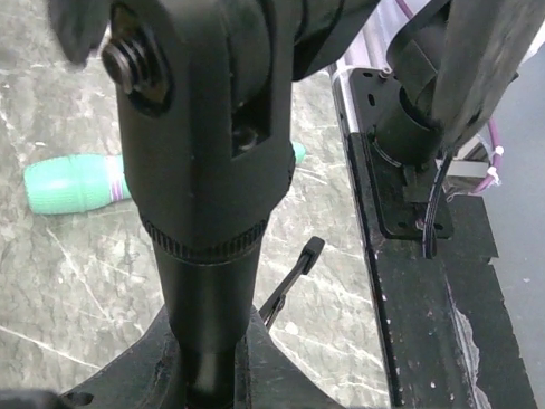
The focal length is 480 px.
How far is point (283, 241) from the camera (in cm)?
41.4
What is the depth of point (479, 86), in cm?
8.0
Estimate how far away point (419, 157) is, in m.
0.443
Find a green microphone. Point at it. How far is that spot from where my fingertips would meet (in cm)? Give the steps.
Where the fingertips would meet: pixel (217, 312), depth ≈ 14.9 cm
Green microphone: pixel (76, 184), depth ≈ 36.2 cm
Forward = object depth − fingertip depth = 36.2 − 14.9 = 21.3 cm
Right of the fingertips ≈ -11.5 cm
Down from the fingertips ≈ -7.1 cm
Distance = √(forward² + right² + down²) = √(21.3² + (-11.5)² + (-7.1)²) = 25.2 cm
